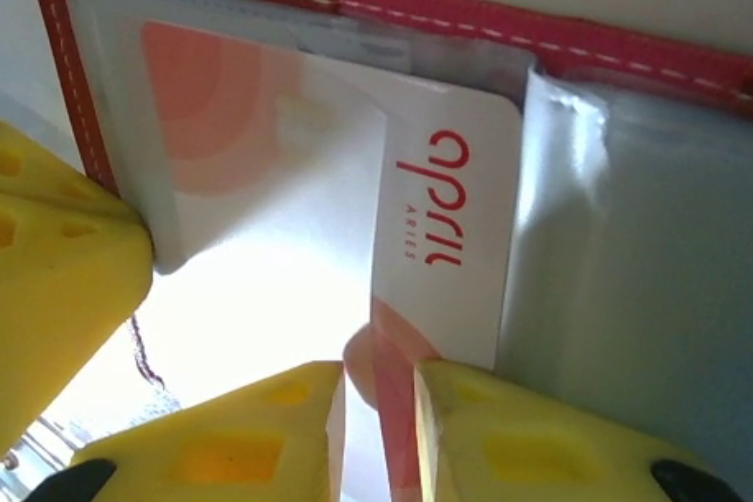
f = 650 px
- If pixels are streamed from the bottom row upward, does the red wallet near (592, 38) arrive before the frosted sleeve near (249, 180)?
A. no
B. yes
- A. no
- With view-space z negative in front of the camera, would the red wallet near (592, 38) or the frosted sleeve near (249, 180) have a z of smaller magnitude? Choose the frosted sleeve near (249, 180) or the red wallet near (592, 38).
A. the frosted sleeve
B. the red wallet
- B. the red wallet
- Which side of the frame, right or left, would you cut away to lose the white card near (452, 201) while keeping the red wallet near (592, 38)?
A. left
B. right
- A. left
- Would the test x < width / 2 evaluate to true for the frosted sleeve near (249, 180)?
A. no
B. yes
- B. yes
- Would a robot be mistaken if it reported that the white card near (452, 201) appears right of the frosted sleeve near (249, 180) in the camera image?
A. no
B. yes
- A. no
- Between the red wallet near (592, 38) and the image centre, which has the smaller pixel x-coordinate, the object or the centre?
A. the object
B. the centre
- B. the centre
